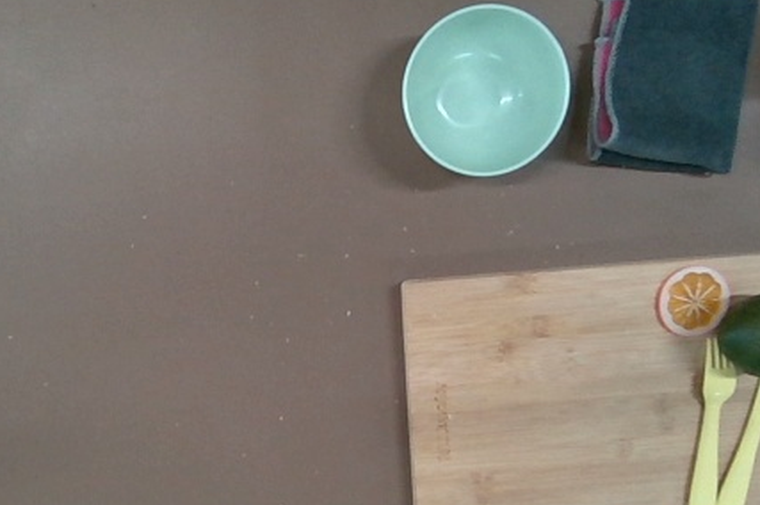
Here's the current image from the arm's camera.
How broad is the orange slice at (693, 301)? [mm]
57 millimeters
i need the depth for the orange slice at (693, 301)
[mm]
550 millimeters
